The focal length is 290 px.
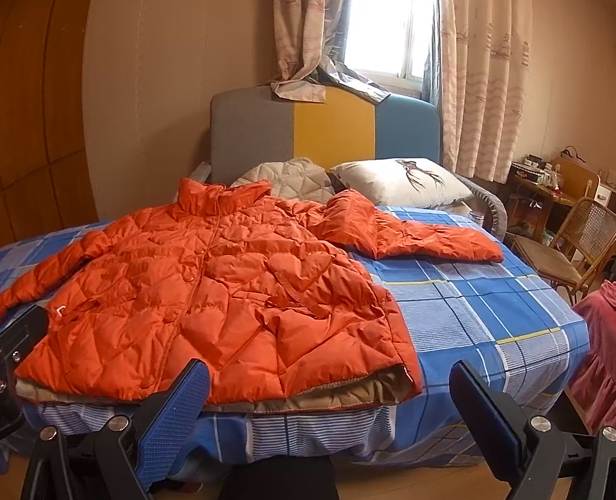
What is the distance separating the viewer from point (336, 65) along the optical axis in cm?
127.7

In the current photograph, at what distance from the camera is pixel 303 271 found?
0.41 m

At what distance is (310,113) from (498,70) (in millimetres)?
1138

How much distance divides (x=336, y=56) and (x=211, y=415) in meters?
1.61

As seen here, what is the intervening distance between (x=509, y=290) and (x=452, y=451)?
0.31m

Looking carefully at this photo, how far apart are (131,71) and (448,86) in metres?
1.74

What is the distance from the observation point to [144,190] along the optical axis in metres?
1.59

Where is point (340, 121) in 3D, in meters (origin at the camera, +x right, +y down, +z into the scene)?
(0.141, -0.600, 1.258)

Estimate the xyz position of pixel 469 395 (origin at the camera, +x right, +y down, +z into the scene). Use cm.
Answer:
(5.6, 5.0, 8.2)

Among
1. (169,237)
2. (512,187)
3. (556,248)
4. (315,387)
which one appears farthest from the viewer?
(512,187)

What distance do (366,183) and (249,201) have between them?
497 mm

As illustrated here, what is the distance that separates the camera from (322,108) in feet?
4.05

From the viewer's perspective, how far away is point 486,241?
55.1 cm

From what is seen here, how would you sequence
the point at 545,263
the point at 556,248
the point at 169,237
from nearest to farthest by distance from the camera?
the point at 169,237 → the point at 545,263 → the point at 556,248

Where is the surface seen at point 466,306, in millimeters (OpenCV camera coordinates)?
(250, 86, 408)

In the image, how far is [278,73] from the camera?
125.3 cm

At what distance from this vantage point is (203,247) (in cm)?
51.1

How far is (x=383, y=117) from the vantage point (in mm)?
1281

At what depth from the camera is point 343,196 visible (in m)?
0.60

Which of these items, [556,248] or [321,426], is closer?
[321,426]

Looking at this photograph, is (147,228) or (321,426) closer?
(321,426)

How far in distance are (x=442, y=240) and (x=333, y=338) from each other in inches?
14.91

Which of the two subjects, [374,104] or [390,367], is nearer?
[390,367]
